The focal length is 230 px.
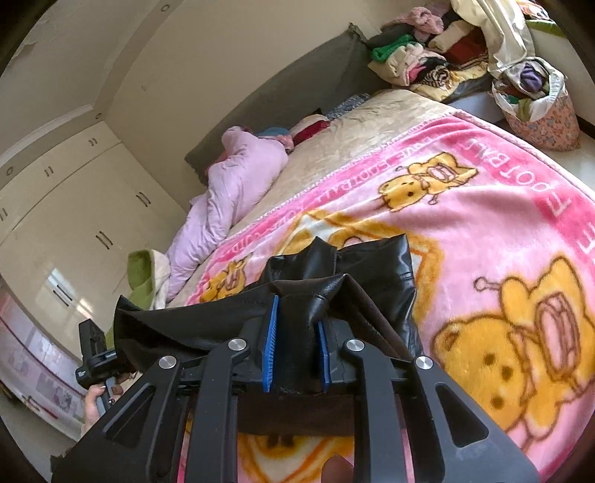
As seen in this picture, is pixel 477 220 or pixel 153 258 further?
pixel 153 258

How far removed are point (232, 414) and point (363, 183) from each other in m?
0.56

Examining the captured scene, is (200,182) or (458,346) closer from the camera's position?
(458,346)

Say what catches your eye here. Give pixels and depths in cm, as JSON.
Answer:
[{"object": "headboard", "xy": [282, 100], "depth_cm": 165.6}, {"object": "bed", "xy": [379, 123], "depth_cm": 85.7}, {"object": "lilac duvet", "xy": [238, 185], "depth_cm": 102.1}]

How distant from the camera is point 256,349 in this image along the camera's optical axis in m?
0.08

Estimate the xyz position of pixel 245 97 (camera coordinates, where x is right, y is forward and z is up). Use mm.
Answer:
(-477, 1802, 1388)

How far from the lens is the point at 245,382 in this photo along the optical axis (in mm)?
61

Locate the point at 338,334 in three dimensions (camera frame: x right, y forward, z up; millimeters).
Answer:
(17, 84, -36)

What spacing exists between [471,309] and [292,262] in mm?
356

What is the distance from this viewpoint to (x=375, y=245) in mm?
347

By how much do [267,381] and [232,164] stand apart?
113.8 centimetres

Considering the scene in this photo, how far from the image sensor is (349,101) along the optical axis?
4.917 ft

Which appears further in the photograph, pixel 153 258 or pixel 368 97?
pixel 368 97

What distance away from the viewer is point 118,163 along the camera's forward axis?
6.901 ft

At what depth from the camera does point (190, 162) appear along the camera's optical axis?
2188 mm

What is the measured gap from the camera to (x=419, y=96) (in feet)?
2.58

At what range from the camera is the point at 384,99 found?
109.5 centimetres

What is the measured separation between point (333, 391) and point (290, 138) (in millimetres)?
1647
